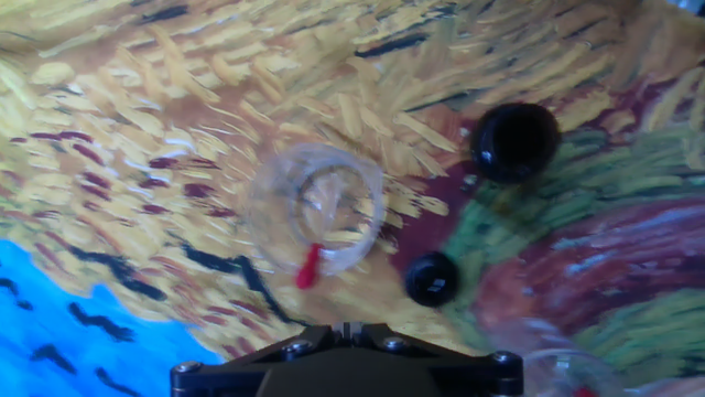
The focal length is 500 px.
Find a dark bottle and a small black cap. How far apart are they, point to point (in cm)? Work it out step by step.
Dark bottle: pixel (514, 138), depth ≈ 30.8 cm
Small black cap: pixel (432, 274), depth ≈ 38.9 cm
Offset in the image plane ≈ 10.4 cm
Depth offset = 38.9 − 30.8 = 8.1 cm
Total distance = √(offset in the image plane² + depth offset²) = √(10.4² + 8.1²) = 13.2 cm
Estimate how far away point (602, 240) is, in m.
0.40
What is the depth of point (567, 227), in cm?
39.8
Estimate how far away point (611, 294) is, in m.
0.39
